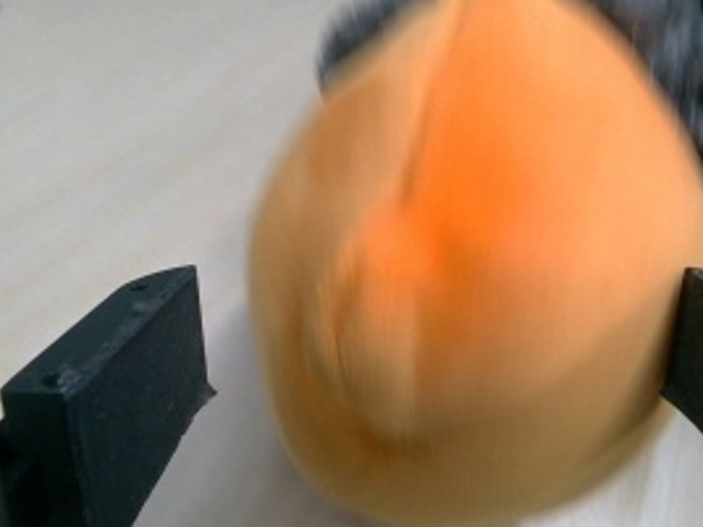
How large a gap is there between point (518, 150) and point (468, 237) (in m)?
0.015

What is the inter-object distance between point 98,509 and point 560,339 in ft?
0.237

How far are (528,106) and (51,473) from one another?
0.260 feet

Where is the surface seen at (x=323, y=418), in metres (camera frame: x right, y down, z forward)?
(-0.005, 0.029, 0.106)

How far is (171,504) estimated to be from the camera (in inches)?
6.61

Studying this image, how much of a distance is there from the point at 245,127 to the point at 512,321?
0.816 feet

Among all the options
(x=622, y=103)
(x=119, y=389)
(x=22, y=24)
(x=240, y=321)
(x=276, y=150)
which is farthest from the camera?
(x=22, y=24)

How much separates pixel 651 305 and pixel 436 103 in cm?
4.7

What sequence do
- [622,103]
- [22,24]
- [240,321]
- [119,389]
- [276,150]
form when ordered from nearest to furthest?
1. [119,389]
2. [622,103]
3. [240,321]
4. [276,150]
5. [22,24]

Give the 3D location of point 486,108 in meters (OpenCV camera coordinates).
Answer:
(0.020, -0.023, 0.084)

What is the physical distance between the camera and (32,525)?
6.5 centimetres

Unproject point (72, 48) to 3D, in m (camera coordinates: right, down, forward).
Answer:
(-0.168, -0.130, 0.351)

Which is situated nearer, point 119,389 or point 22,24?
point 119,389

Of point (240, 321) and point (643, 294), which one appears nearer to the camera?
point (643, 294)

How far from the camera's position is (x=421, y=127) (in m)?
0.085

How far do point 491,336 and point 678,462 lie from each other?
0.483 ft

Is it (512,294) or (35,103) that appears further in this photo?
(35,103)

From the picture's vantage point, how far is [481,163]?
0.271ft

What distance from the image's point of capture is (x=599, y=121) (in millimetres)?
94

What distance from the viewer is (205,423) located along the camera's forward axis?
0.187 meters

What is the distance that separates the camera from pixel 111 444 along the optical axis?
0.071m

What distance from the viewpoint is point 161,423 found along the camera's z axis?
8.5 centimetres

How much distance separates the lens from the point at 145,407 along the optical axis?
0.263ft
